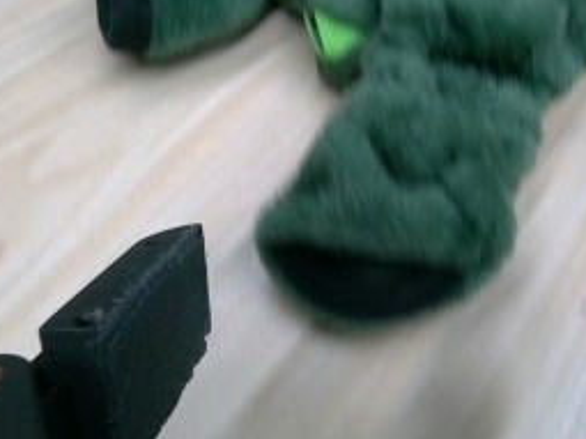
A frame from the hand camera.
If the camera turned toward the green plush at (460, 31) and badly overshot, from which edge of the view would the green plush leave, left or right? left
If the green plush were mistakenly moved to exactly where the small bright green tag at (334, 35) is, would it shift to the left or right? left
